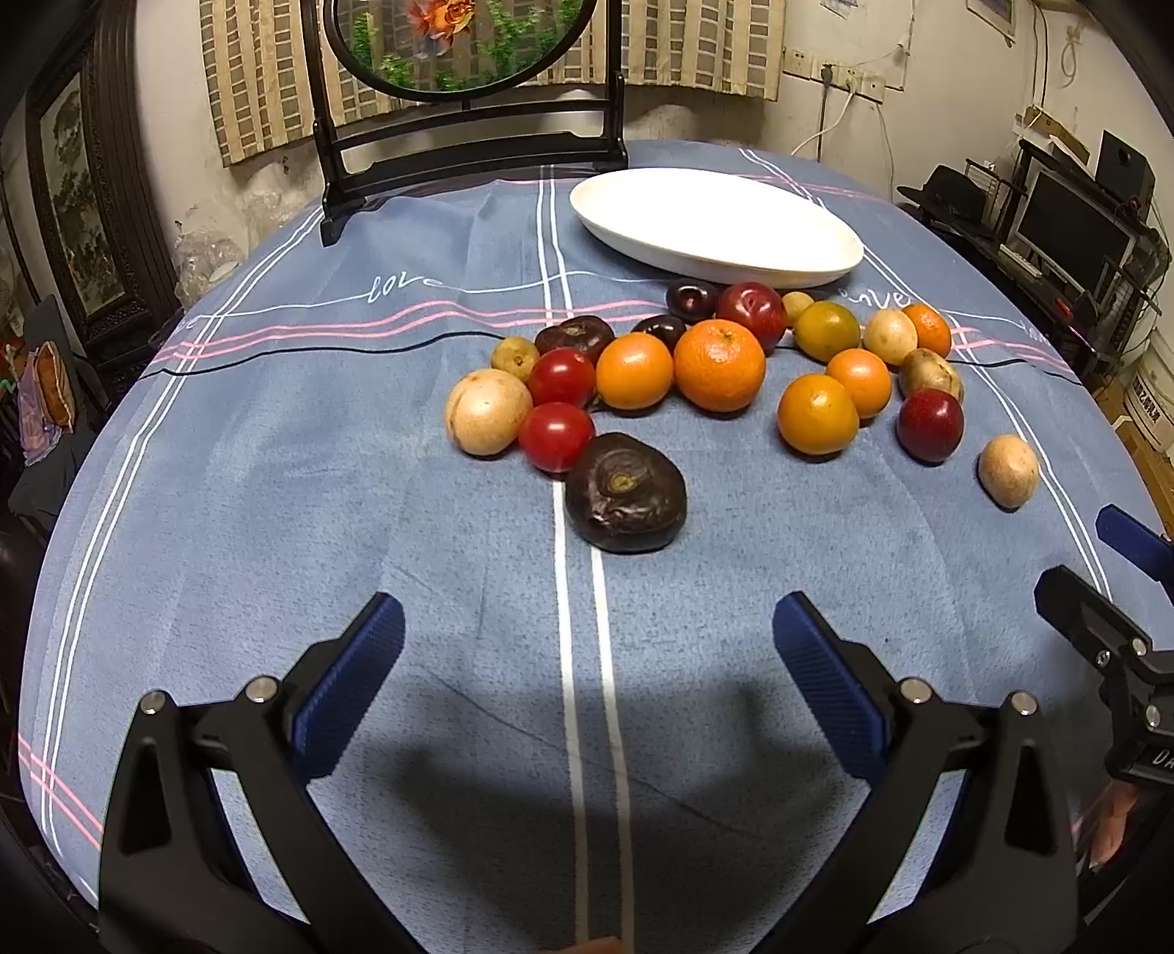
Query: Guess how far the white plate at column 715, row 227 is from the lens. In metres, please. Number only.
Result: 0.361
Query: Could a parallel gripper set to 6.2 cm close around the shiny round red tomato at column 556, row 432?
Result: Yes
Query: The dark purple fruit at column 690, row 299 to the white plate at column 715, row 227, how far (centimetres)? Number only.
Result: 17.2
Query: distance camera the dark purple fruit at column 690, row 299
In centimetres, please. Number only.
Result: 25.1
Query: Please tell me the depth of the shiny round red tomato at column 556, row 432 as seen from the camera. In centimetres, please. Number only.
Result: 17.8
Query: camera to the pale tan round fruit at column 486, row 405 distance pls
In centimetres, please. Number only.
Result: 18.5
